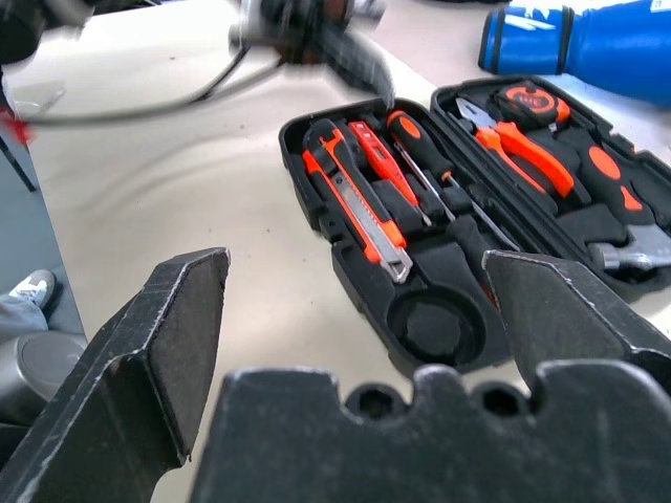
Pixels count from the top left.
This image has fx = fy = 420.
Please report the distance between the lens and point (371,141). I need it in millimeters.

344

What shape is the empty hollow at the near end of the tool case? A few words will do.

Round, like a shallow cup.

Can you estimate how far the utility knife at (367,220) is from point (541,177), in millimeters?

156

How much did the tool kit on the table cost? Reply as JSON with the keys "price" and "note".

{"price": null, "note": "The photo doesn't show what the tool kit cost, so I can't tell."}

Give me the range from the camera to the utility knife at (367,220). I need it in millimeters.

290

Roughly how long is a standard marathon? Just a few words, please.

About 42 kilometres.

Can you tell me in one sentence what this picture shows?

An open black case of orange and black hand tools lies on a pale table, seen from between the dark jaws of a gripper, with a blue object behind it and a blurry dark object with a cable at the top.

